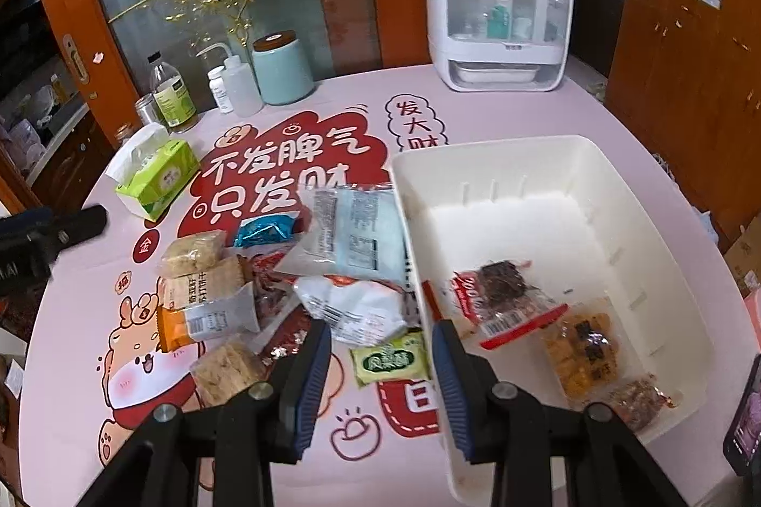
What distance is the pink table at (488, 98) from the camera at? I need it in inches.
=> approx. 21.4 in
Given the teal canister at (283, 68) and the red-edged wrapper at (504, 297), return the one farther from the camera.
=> the teal canister
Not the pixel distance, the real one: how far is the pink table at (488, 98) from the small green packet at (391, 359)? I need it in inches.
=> approx. 19.5 in
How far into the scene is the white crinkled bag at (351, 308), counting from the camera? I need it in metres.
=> approx. 0.249 m
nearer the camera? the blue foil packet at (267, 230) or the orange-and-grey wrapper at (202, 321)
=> the orange-and-grey wrapper
